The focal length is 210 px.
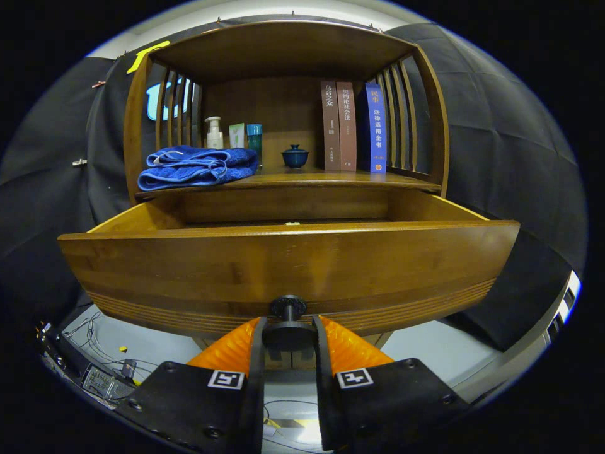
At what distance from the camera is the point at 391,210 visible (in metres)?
0.408

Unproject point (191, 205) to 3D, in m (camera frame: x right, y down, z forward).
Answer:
(-0.237, -0.054, 0.395)

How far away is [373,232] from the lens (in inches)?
5.26

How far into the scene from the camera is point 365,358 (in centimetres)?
8.0

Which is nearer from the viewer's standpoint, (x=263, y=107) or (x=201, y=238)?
(x=201, y=238)

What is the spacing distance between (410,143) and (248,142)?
1.284 ft

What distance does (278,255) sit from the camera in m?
0.134

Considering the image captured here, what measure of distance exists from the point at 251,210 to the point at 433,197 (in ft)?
1.101

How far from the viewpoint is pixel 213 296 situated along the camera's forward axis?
0.143 metres

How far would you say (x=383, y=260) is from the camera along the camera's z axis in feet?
0.467

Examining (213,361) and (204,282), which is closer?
(213,361)

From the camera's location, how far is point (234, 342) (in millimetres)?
98

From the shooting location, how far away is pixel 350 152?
449mm

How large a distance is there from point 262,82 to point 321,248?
66.8 cm

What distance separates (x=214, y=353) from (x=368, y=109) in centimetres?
54.1

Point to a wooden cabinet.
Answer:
(287, 189)

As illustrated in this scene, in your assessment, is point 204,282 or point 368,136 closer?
point 204,282

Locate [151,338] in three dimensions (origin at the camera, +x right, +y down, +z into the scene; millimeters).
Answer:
(-502, 426, 447)
